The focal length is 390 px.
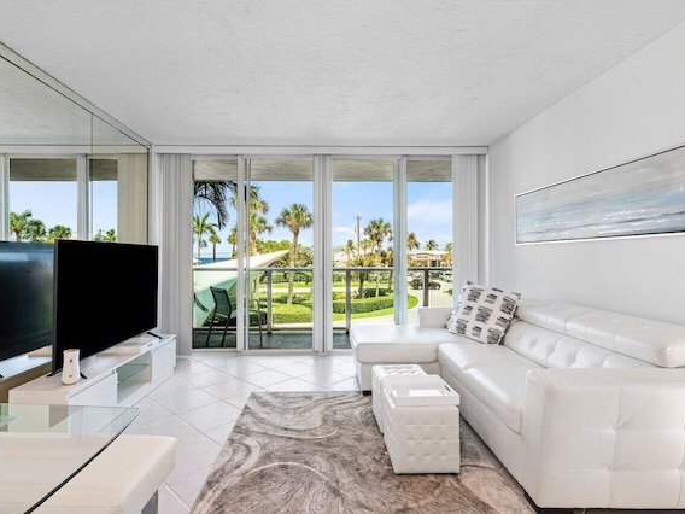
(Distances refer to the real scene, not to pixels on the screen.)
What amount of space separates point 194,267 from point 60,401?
260 cm

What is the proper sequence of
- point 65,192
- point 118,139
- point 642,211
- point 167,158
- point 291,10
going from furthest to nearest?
point 167,158
point 118,139
point 65,192
point 642,211
point 291,10

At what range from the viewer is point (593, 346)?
2.40m

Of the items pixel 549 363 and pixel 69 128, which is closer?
pixel 549 363

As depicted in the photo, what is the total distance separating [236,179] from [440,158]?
2.55 m

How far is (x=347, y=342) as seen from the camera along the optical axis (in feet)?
16.5

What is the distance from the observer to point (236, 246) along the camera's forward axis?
477 cm

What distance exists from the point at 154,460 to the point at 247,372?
268 centimetres

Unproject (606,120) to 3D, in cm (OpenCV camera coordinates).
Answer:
(187, -97, 282)

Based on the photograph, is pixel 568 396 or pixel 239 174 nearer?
pixel 568 396

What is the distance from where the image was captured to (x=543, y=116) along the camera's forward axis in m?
3.60

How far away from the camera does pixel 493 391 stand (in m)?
2.22

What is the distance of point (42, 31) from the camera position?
2291 mm

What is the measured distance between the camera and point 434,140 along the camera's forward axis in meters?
4.54

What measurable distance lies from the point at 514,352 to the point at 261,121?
308cm

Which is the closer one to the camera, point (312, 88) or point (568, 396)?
point (568, 396)

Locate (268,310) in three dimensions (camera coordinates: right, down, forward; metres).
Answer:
(-0.95, 0.68, 4.94)

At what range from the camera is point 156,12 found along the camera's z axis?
2115mm

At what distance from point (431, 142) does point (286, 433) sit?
3508 millimetres

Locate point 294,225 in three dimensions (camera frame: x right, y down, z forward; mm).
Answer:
(-594, -396, 4818)

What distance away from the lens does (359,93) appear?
3.18 m

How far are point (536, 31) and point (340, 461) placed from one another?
2760 millimetres

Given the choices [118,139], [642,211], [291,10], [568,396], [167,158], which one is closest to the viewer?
[568,396]
